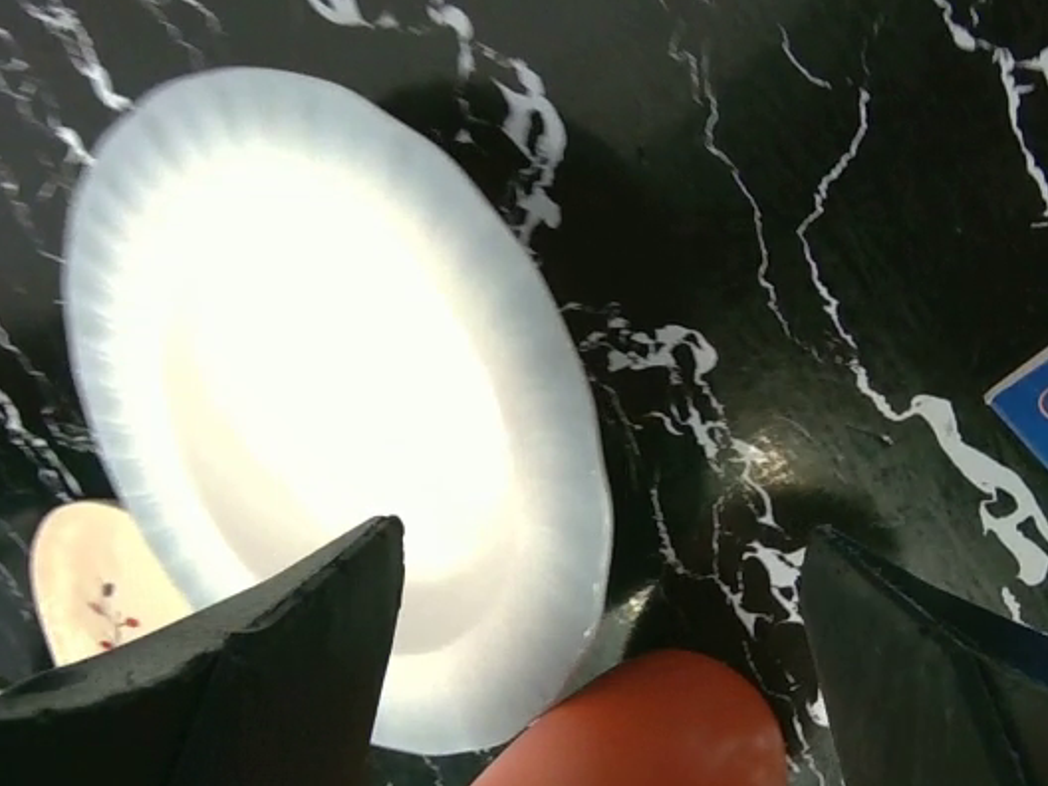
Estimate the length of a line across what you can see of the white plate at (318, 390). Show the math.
True size ~ 19.8 cm
Edge pixels: (139, 99), (544, 707)
Size in the image = sqrt((544 - 139)**2 + (707 - 99)**2) = 731 px
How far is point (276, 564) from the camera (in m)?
0.279
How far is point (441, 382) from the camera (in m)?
0.223
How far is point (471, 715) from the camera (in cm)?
23.2
